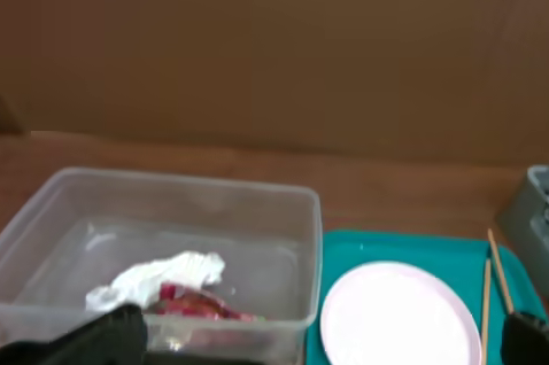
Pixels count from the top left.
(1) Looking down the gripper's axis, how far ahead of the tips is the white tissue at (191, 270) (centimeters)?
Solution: 27.5
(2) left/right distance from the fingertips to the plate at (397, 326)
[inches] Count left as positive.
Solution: -3.4
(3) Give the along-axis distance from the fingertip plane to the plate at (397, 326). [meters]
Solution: 0.259
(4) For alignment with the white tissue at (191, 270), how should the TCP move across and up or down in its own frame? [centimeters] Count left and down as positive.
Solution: [+15.6, +19.9]
